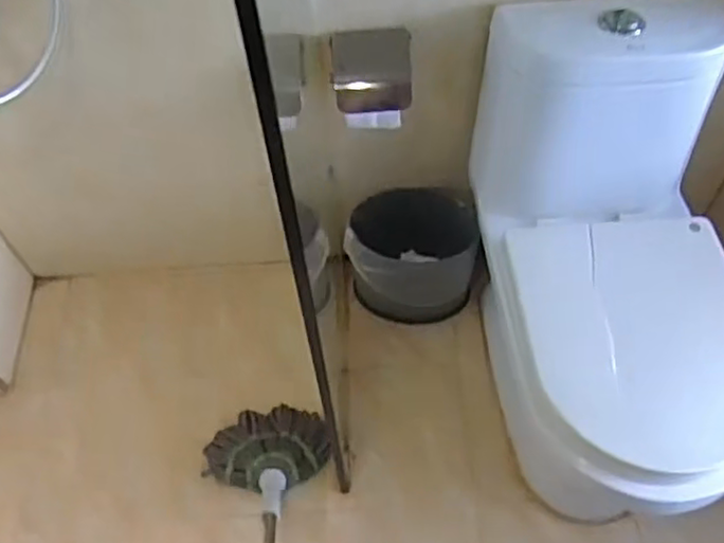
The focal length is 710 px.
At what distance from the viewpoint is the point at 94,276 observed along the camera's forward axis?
5.474 feet

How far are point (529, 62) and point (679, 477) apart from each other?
698mm

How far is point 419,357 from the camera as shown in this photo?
1679 millimetres

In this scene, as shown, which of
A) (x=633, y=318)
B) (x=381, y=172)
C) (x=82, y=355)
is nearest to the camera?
(x=633, y=318)

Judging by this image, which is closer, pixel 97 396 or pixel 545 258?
pixel 545 258

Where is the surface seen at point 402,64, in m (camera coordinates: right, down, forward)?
(0.072, -0.366, 1.245)

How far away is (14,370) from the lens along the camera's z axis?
64.49 inches

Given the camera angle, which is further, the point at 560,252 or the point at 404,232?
the point at 404,232

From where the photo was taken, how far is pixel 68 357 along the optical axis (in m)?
1.653

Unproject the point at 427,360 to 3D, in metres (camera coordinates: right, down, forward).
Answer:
(0.154, 0.211, 1.674)

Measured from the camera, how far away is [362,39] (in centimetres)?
122.9

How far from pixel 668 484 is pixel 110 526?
3.557 feet

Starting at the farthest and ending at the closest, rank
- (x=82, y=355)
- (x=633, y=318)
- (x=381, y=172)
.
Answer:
1. (x=82, y=355)
2. (x=381, y=172)
3. (x=633, y=318)

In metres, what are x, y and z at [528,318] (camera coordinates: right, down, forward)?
(0.273, 0.076, 1.152)

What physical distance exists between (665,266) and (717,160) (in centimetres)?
60.2

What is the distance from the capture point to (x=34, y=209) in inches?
60.83

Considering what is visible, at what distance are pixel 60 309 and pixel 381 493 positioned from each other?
34.31 inches

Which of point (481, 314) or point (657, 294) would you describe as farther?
point (481, 314)

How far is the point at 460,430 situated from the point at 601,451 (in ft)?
1.686

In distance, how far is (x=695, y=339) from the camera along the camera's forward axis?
1100mm

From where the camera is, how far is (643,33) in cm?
111.4

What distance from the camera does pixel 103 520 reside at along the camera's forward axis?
1.479 meters

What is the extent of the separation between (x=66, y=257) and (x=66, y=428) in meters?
0.385
